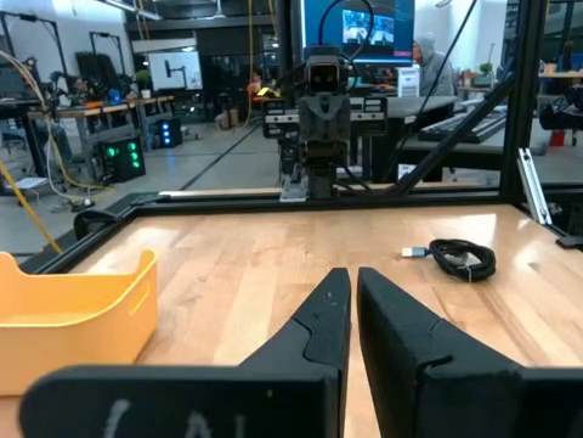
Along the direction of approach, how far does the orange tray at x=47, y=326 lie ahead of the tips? around 6 in
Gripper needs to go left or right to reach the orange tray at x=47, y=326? left
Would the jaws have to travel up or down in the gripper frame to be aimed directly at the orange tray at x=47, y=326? down
